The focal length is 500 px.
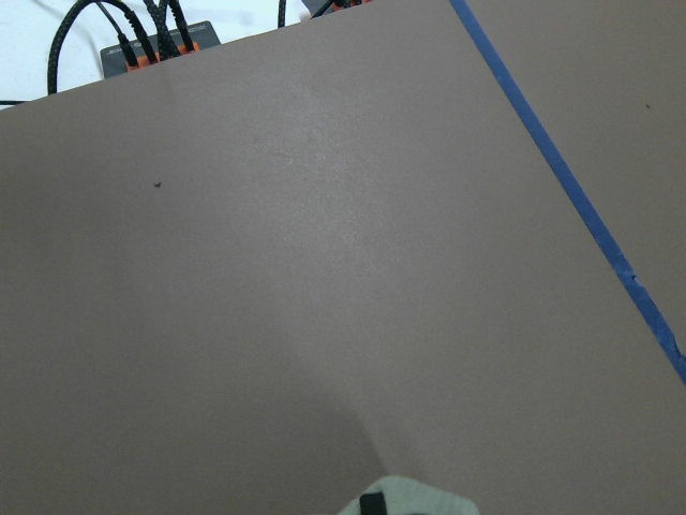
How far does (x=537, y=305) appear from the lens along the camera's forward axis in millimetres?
256

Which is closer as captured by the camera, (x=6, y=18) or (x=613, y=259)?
(x=613, y=259)

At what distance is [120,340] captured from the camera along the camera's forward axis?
0.790ft

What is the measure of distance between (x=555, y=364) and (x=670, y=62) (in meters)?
0.22

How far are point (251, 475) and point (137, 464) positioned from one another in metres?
0.05

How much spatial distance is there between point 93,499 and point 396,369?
0.15 metres

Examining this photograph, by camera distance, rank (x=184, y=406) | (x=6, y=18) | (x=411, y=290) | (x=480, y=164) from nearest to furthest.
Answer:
(x=184, y=406), (x=411, y=290), (x=480, y=164), (x=6, y=18)

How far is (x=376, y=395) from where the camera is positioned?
0.24 meters

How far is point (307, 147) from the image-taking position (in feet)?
0.93

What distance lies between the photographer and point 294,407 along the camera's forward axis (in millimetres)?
232

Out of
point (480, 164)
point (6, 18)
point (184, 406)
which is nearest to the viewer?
point (184, 406)

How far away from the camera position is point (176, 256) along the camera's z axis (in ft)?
0.84

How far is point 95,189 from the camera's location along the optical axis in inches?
10.55

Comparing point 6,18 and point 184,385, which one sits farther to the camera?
point 6,18

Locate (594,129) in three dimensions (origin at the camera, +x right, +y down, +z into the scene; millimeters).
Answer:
(149, -76, 296)

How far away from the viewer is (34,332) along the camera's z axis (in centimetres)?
24.0

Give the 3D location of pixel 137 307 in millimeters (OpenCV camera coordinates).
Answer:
(-103, 26, 247)

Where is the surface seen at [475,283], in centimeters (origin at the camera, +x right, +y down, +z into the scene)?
(6.8, 1.5, 25.8)

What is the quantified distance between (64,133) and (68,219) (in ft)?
0.18

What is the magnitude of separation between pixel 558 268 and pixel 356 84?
0.518 feet

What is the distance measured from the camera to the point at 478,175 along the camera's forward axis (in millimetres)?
281

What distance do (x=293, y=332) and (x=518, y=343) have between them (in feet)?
0.37

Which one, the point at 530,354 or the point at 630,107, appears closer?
the point at 530,354
